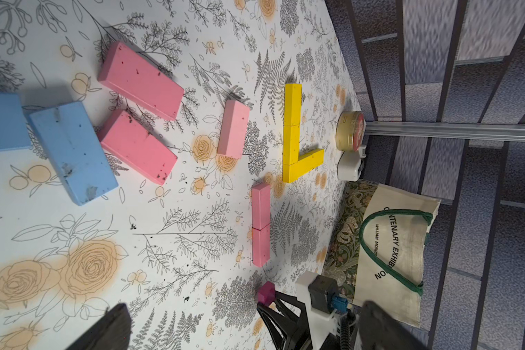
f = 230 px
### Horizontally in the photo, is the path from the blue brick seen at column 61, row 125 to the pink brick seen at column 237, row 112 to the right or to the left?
right

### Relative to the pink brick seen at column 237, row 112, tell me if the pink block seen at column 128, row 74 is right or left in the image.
left

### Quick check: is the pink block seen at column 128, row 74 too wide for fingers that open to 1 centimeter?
yes

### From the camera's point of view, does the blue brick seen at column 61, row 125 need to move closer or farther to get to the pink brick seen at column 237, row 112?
farther

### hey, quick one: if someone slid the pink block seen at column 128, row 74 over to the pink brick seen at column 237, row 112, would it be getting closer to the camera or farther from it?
farther

